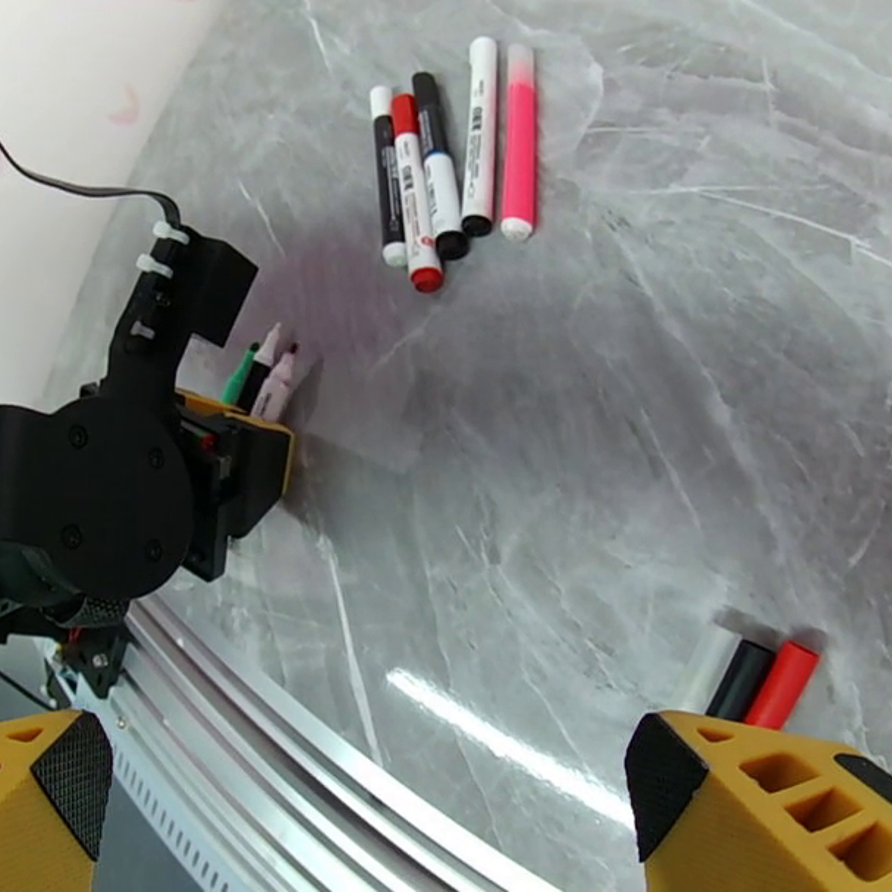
When the small red cap seen at (429,280) is pulled away from the green pen seen at (236,379), which side of the small red cap seen at (429,280) goes first, right or left?
A. right
B. left
Answer: A
Measuring how far the green pen seen at (236,379) is from the small red cap seen at (429,280), with the tape's end hooked on the green pen seen at (236,379), which way does the tape run across the photo: right or left?
A. left
B. right
Answer: B
From the wrist camera's view, if the gripper slides left, is it moving away from or toward the pink pen seen at (518,214)?
A. away from
B. toward
Answer: A
Which of the pink pen seen at (518,214) or the green pen seen at (236,379) has the larger y coordinate if y increases upward in the image?
A. the green pen
B. the pink pen
Answer: B
